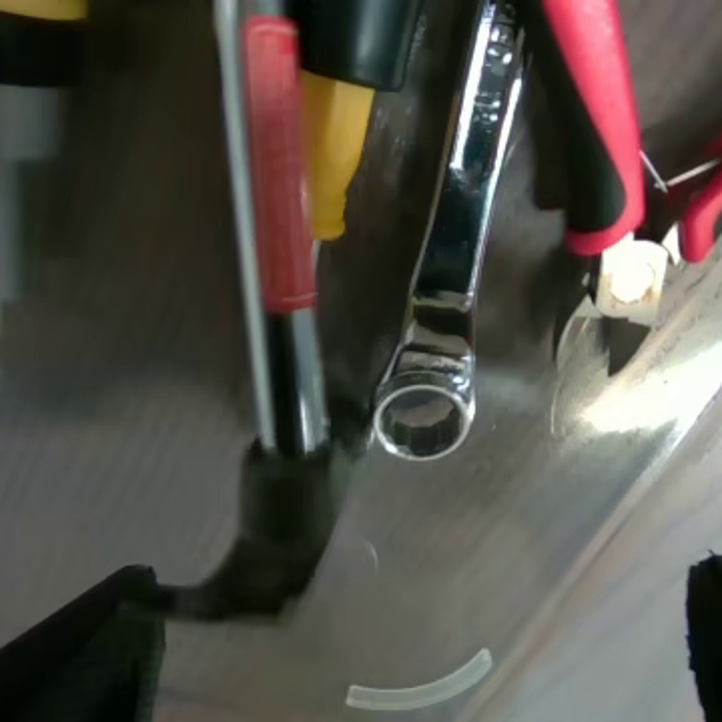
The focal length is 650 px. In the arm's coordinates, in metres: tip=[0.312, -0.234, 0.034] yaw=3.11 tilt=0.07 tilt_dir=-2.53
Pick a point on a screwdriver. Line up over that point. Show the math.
Screwdriver: at (359, 51)
Where the gripper would land: (432, 455)
Gap right in the picture ≈ -0.010 m
Gap up in the picture ≈ 0.072 m
Picture right, in the arm's axes = (cos(yaw), sin(yaw)) = (cos(3.11), sin(3.11)) = (-1.000, 0.032)
Picture up, in the arm's axes = (-sin(yaw), cos(yaw)) = (-0.032, -1.000)
Move = gap right × picture right + gap up × picture up = -0.010 × (-1.000, 0.032) + 0.072 × (-0.032, -1.000) = (0.008, -0.072) m
New position = tip + move = (0.312, -0.234) + (0.008, -0.072) = (0.320, -0.306) m
Distance to move = √(0.008² + (-0.072)²) = 0.072 m
Lined up to begin with (within 0.02 m)? 0.072 ≥ 0.02, so no
